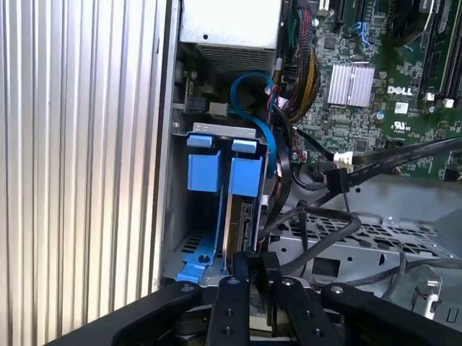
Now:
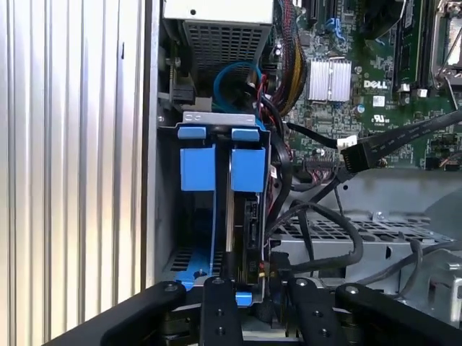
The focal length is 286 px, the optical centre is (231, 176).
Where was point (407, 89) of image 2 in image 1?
[431, 98]
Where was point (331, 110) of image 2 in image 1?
[350, 114]
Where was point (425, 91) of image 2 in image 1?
[451, 101]
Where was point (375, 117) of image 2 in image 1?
[396, 124]
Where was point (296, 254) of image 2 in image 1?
[293, 250]
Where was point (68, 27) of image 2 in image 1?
[112, 23]
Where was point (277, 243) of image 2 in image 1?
[277, 238]
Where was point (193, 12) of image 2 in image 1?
[205, 37]
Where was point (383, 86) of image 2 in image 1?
[408, 92]
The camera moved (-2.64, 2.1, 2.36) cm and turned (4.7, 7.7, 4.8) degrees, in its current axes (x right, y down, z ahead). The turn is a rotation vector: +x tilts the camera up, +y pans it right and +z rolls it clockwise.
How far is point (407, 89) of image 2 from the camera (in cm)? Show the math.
Match in image 1: (431, 98)
Lens distortion: small
With the camera's turn undone = (431, 98) rotated by (-4.7, -7.7, -4.8) degrees = (370, 114)
Shift in x = 370 - 407 = -37 px
Pixels from centre = 370 - 231 = 139 px
Depth = (focal length · move right - pixels from centre · move ahead) / shift = (286 · (-2.64) - 139 · 2.36) / (-37) = (-755.04 - 328.04) / (-37) = -1083.08 / (-37) = 29.3 cm
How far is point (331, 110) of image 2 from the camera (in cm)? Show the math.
Match in image 1: (350, 114)
Lens distortion: small
With the camera's turn undone = (350, 114) rotated by (-4.7, -7.7, -4.8) degrees = (301, 133)
Shift in x = 301 - 331 = -30 px
Pixels from centre = 301 - 231 = 70 px
Depth = (focal length · move right - pixels from centre · move ahead) / shift = (286 · (-2.64) - 70 · 2.36) / (-30) = (-755.04 - 165.2) / (-30) = -920.24 / (-30) = 30.7 cm
